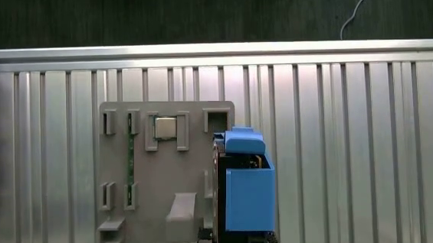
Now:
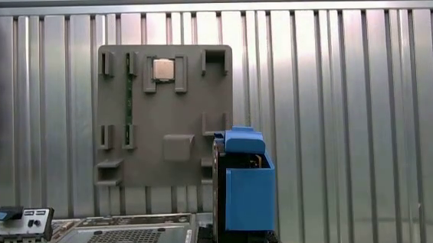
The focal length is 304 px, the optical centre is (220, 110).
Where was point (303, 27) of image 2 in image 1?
[306, 81]
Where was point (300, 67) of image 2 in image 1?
[302, 122]
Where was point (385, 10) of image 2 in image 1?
[389, 62]
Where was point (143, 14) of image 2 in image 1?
[145, 69]
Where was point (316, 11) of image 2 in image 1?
[319, 64]
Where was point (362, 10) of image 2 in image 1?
[366, 63]
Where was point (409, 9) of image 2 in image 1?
[412, 62]
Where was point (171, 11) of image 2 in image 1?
[172, 66]
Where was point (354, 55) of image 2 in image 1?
[357, 108]
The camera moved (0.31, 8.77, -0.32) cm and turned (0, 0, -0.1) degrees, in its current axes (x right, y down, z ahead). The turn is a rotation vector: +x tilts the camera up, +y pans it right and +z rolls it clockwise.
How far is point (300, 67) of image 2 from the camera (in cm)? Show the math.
Same point in image 1: (302, 122)
Lens distortion: small
Without the rotation = (302, 122) rotated by (0, 0, 0.1) degrees = (302, 122)
Disparity in y = 122 - 67 = 55 px
Pixels from centre = 122 - 110 = 12 px
Depth = (focal length * move down - pixels from centre * move ahead) / disparity = (304 * 8.77 - 12 * (-0.32)) / 55 = (2666.08 - (-3.84)) / 55 = 2669.92 / 55 = 48.5 cm
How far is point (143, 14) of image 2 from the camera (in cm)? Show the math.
Same point in image 1: (145, 69)
Lens distortion: small
Without the rotation = (145, 69) rotated by (0, 0, 0.1) degrees = (145, 69)
Disparity in y = 69 - 14 = 55 px
Pixels from centre = 69 - 110 = -41 px
Depth = (focal length * move down - pixels from centre * move ahead) / disparity = (304 * 8.77 - (-41) * (-0.32)) / 55 = (2666.08 - 13.12) / 55 = 2652.96 / 55 = 48.2 cm
